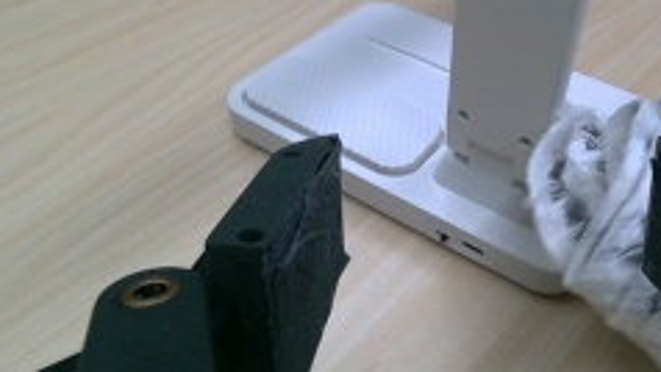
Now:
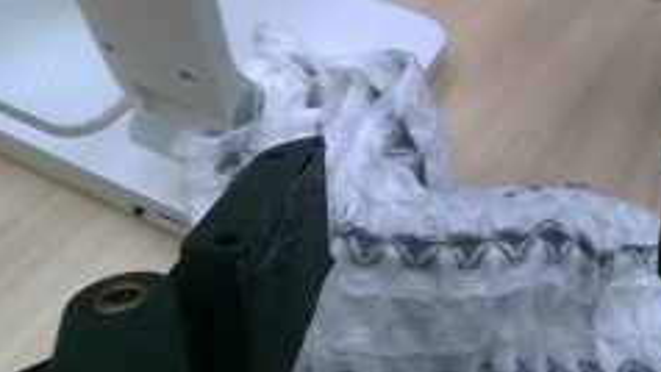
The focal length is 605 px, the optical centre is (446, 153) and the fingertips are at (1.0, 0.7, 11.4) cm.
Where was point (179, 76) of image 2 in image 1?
[519, 140]
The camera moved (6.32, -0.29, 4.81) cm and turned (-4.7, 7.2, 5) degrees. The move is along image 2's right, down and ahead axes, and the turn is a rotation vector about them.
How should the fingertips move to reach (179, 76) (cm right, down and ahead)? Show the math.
Match in image 1: (519, 140)
Lens distortion: small
Corrected for the turn = (519, 140) rotated by (4.7, -7.2, -5) degrees = (439, 87)
Parallax in x = 439 - 179 = 260 px
Pixels from centre = 439 - 446 = -7 px
Depth = (focal length · move right - pixels from centre · move ahead) / parallax = (605 · 6.32 - (-7) · 4.81) / 260 = (3823.6 - (-33.67)) / 260 = 3857.27 / 260 = 14.8 cm
Right of the camera = (x - centre x) · depth / focal length = (179 - 446) · 14.8 / 605 = -6.5 cm
Down from the camera = (y - centre y) · depth / focal length = (76 - 153) · 14.8 / 605 = -1.9 cm
From the fingertips = (right, down, depth) - fingertips = (-6.5, -1.9, 14.8) - (1.0, 0.7, 11.4) = (-7.5, -2.6, 3.4) cm
Is that point where the fingertips would close? no
